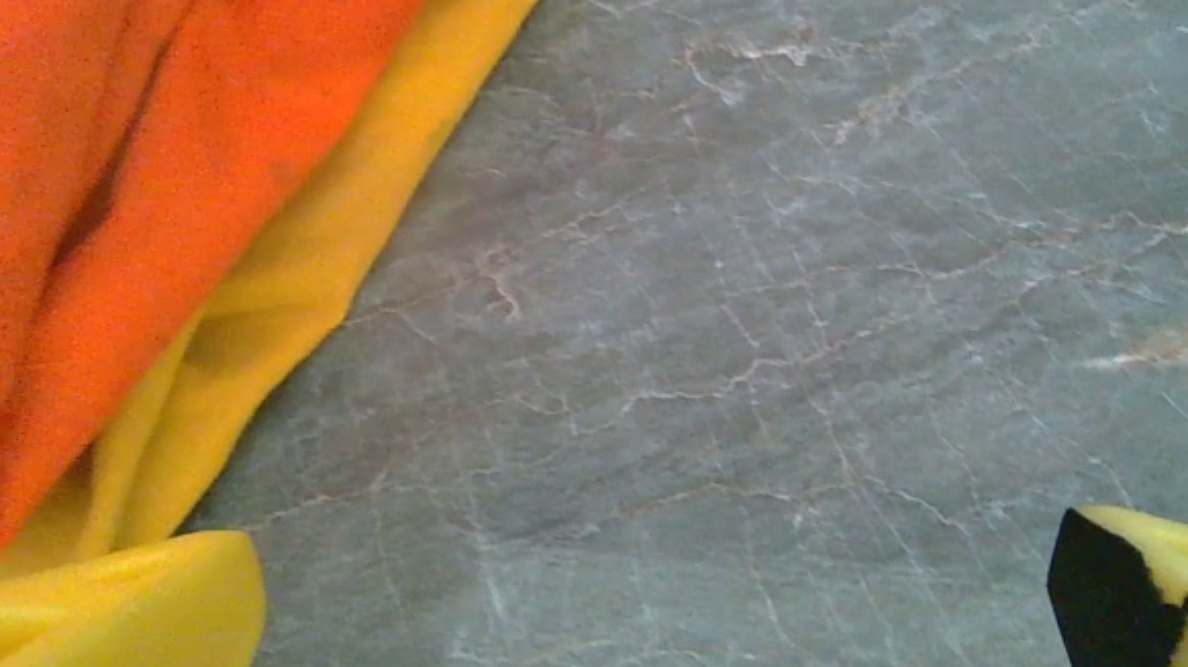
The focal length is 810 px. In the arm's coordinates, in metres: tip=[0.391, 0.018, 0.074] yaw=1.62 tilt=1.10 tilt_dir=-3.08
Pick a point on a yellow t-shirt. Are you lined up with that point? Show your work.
Yellow t-shirt: at (348, 253)
Going straight down, the gripper lands at: (670, 658)
Offset right in the picture ≈ -0.075 m
Offset up in the picture ≈ 0.087 m
Picture right, in the arm's axes = (cos(yaw), sin(yaw)) = (cos(1.62), sin(1.62)) = (-0.049, 0.999)
Picture up, in the arm's axes = (-sin(yaw), cos(yaw)) = (-0.999, -0.049)
Move = offset right × picture right + offset up × picture up = -0.075 × (-0.049, 0.999) + 0.087 × (-0.999, -0.049) = (-0.083, -0.079) m
New position = tip + move = (0.391, 0.018) + (-0.083, -0.079) = (0.308, -0.061) m
Length of the move = √((-0.083)² + (-0.079)²) = 0.115 m
Lined up (within 0.02 m)? 0.115 ≥ 0.02, so no
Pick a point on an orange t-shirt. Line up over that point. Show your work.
Orange t-shirt: at (205, 29)
Going straight down, the gripper lands at: (670, 658)
Offset right in the picture ≈ -0.088 m
Offset up in the picture ≈ 0.101 m
Picture right, in the arm's axes = (cos(yaw), sin(yaw)) = (cos(1.62), sin(1.62)) = (-0.049, 0.999)
Picture up, in the arm's axes = (-sin(yaw), cos(yaw)) = (-0.999, -0.049)
Move = offset right × picture right + offset up × picture up = -0.088 × (-0.049, 0.999) + 0.101 × (-0.999, -0.049) = (-0.097, -0.093) m
New position = tip + move = (0.391, 0.018) + (-0.097, -0.093) = (0.294, -0.075) m
Length of the move = √((-0.097)² + (-0.093)²) = 0.134 m
Lined up already (within 0.02 m)? 0.134 ≥ 0.02, so no
